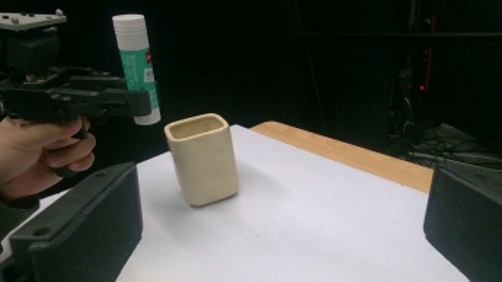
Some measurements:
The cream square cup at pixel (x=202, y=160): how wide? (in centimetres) About 8.2cm.
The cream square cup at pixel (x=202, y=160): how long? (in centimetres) About 13.2cm.
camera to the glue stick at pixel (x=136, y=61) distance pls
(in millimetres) About 274mm.
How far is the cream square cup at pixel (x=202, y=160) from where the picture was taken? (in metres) About 0.418m.
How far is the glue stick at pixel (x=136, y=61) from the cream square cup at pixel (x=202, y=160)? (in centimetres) About 17.3cm.
